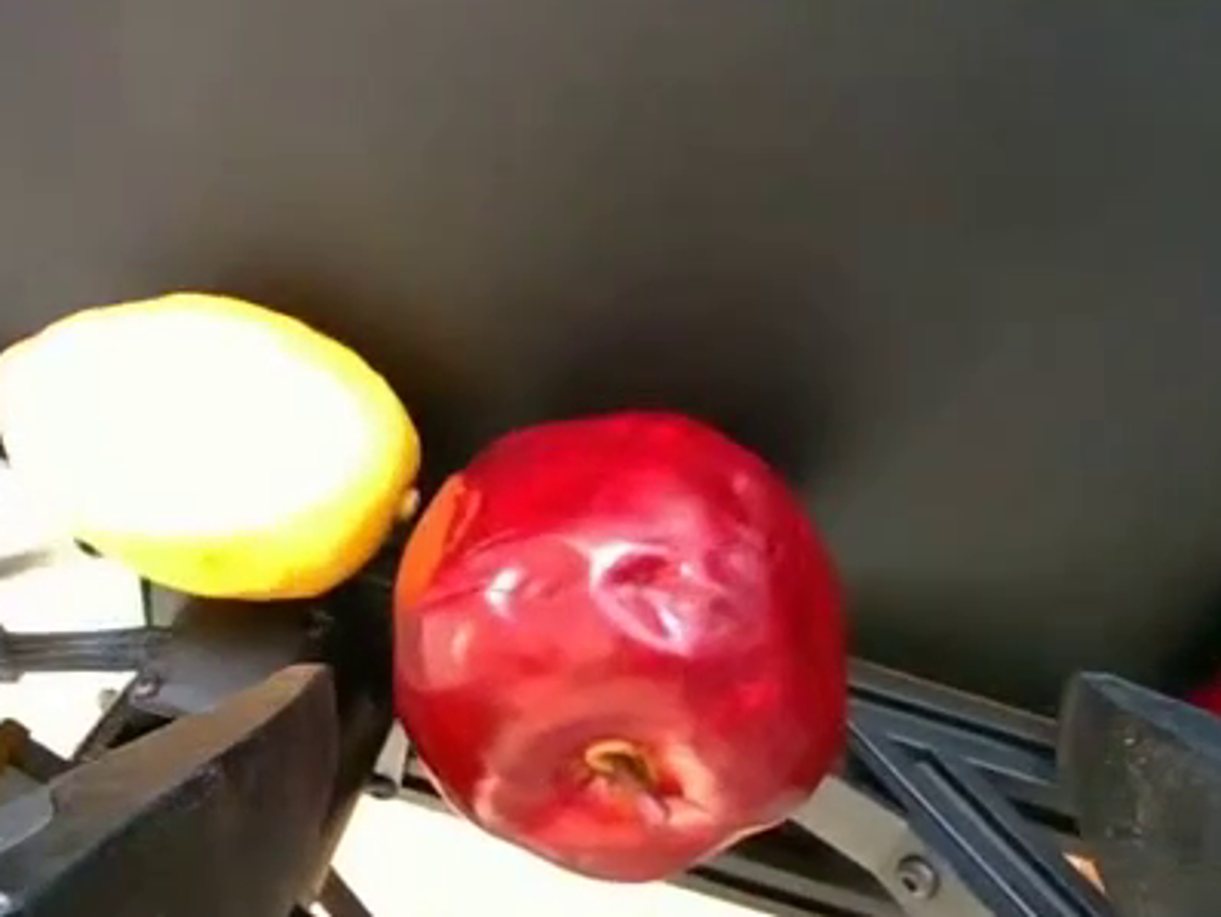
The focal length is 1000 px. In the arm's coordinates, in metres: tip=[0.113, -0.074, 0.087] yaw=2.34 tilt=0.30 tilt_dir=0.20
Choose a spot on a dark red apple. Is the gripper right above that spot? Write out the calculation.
Dark red apple: pixel (621, 642)
Going straight down, the gripper lands at: (680, 602)
Gap right in the image: about -0.007 m
Gap up in the image: about -0.003 m
Image right, in the arm's axes = (cos(yaw), sin(yaw)) = (cos(2.34), sin(2.34)) = (-0.696, 0.718)
Image up, in the arm's axes = (-sin(yaw), cos(yaw)) = (-0.718, -0.696)
Move = gap right * image right + gap up * image up = -0.007 * (-0.696, 0.718) + (-0.003) * (-0.718, -0.696) = (0.007, -0.003) m
New position = tip + move = (0.113, -0.074) + (0.007, -0.003) = (0.120, -0.077) m
Length of the move = sqrt(0.007^2 + (-0.003)^2) = 0.008 m
Lined up (within 0.02 m)? 0.008 < 0.02, so yes
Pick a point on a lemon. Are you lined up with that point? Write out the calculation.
Lemon: pixel (207, 443)
Going straight down, the gripper lands at: (680, 602)
Gap right in the image: about -0.084 m
Gap up in the image: about -0.005 m (measured in the arm's xy plane; from this camera angle, the point appears above the landing spot)
Image right, in the arm's axes = (cos(yaw), sin(yaw)) = (cos(2.34), sin(2.34)) = (-0.696, 0.718)
Image up, in the arm's axes = (-sin(yaw), cos(yaw)) = (-0.718, -0.696)
Move = gap right * image right + gap up * image up = -0.084 * (-0.696, 0.718) + (-0.005) * (-0.718, -0.696) = (0.062, -0.057) m
New position = tip + move = (0.113, -0.074) + (0.062, -0.057) = (0.175, -0.131) m
Length of the move = sqrt(0.062^2 + (-0.057)^2) = 0.084 m
Lined up (within 0.02 m)? 0.084 >= 0.02, so no
